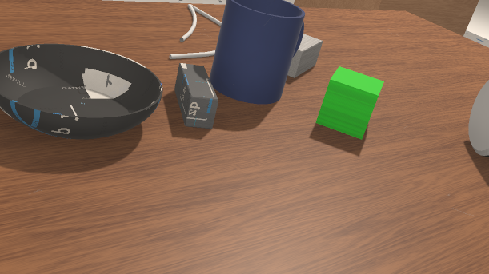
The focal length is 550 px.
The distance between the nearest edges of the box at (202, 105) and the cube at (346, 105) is 4.4 inches.
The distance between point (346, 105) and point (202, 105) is 5.7 inches.
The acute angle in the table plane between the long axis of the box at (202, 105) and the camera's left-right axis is 76°.
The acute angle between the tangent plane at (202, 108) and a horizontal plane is 90°.
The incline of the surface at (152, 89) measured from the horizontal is 67°.
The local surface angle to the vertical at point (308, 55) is 0°.
